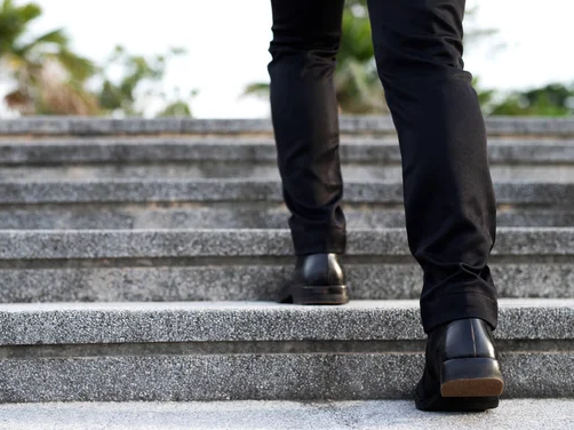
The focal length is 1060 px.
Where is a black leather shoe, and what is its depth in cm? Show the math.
Pixel: (460, 368)
Opposite edges: (448, 409), (475, 318)
Span in the image = √((475 - 448)² + (409 - 318)²) = 95 px
Physical span ≈ 12.2 cm
Depth = focal length × physical span / span in the image = 1060 × 12.2 / 95 = 136.1 cm
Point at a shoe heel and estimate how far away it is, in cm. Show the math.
Pixel: (471, 377)
Opposite edges: (440, 377), (502, 377)
Span in the image = 502 - 440 = 62 px
Physical span ≈ 7.8 cm
Depth = focal length × physical span / span in the image = 1060 × 7.8 / 62 = 133.4 cm
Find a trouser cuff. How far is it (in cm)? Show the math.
Pixel: (459, 309)
Opposite edges: (422, 313), (496, 305)
Span in the image = √((496 - 422)² + (313 - 305)²) = 74 px
Physical span ≈ 9.6 cm
Depth = focal length × physical span / span in the image = 1060 × 9.6 / 74 = 137.5 cm
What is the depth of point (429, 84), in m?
1.397
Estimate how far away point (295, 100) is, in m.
1.683
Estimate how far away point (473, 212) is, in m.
1.358
